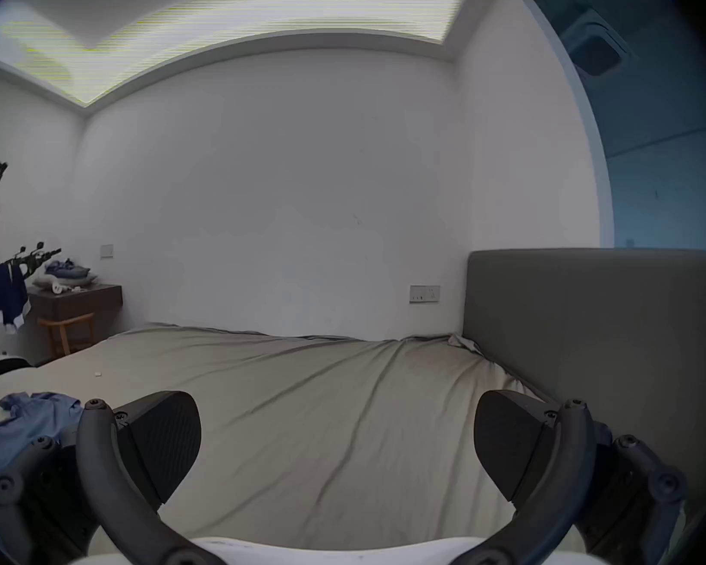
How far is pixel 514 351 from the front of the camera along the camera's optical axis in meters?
0.826

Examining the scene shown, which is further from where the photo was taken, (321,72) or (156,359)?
(321,72)

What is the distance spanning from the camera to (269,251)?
1.260 metres

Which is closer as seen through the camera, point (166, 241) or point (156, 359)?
point (156, 359)

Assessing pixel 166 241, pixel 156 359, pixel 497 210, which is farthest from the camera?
pixel 166 241

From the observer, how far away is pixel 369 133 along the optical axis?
47.68 inches

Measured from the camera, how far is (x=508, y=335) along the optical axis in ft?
2.884

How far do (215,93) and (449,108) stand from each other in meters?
1.511

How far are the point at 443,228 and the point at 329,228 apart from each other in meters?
0.633

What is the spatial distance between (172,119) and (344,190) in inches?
52.60

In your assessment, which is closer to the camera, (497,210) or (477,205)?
(497,210)

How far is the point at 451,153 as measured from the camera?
1241 millimetres

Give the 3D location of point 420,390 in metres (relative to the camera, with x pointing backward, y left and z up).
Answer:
(-0.776, -0.235, -0.368)

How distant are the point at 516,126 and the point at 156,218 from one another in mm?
2085

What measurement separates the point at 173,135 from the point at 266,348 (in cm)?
149.6

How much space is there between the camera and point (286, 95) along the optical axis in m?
1.154

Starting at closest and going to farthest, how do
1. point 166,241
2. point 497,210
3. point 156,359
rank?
point 156,359
point 497,210
point 166,241

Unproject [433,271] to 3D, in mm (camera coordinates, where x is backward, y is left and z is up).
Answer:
(-1318, -446, 62)

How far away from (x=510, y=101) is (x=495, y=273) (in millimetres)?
864

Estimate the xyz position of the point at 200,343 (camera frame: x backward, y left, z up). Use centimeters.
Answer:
(-104.6, 75.9, -30.8)

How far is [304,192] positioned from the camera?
123.5cm

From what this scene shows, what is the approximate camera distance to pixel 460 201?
1.278 m

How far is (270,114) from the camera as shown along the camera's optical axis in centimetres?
116.5
